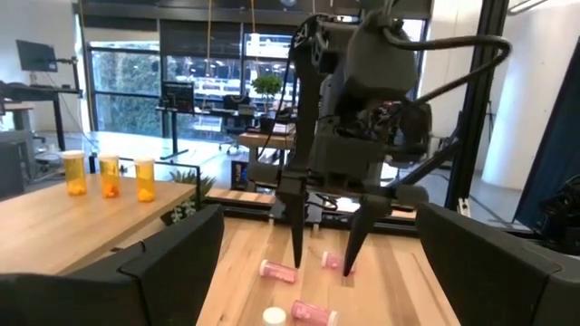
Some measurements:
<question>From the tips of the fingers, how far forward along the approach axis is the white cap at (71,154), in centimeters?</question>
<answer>29 cm forward.</answer>
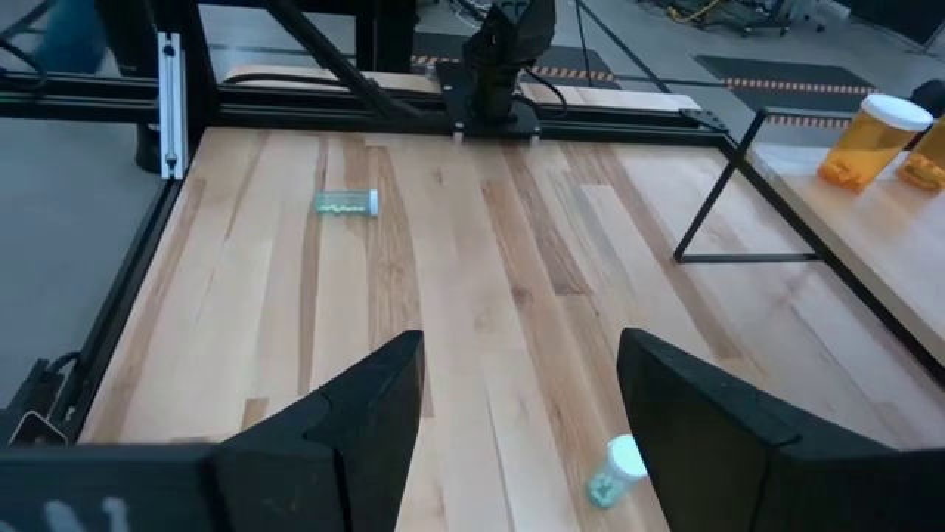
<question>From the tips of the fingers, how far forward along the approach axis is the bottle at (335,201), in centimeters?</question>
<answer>40 cm forward.</answer>
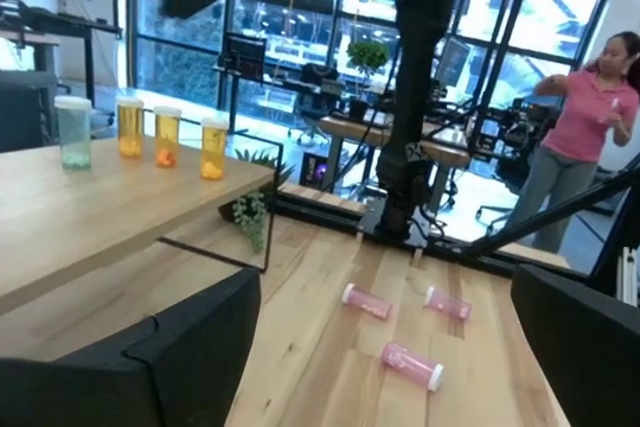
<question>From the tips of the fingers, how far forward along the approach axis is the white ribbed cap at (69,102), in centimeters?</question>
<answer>25 cm forward.</answer>
